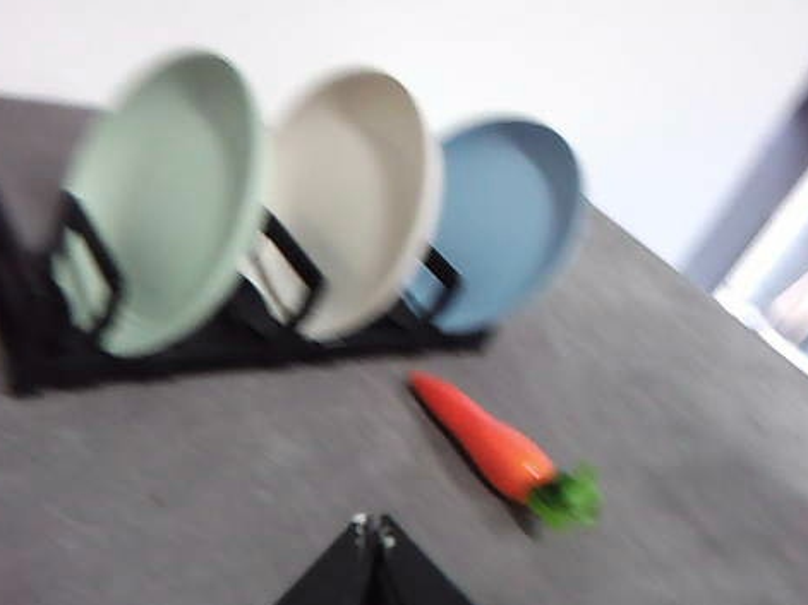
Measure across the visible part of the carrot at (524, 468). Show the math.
Real size ~ 14.7 cm
Edges: (427, 409), (597, 512)
Apparent size = sqrt((597 - 427)**2 + (512 - 409)**2) = 199 px
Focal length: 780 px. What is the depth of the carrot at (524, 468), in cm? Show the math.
Distance from the camera = focal length * real size / apparent size = 780 * 14.7 / 199 = 57.6 cm
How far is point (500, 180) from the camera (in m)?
0.686
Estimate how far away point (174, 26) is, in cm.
80.9
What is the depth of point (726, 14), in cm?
127.1
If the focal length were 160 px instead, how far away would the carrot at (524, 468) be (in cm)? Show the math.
Distance from the camera = focal length * real size / apparent size = 160 * 14.7 / 199 = 11.8 cm
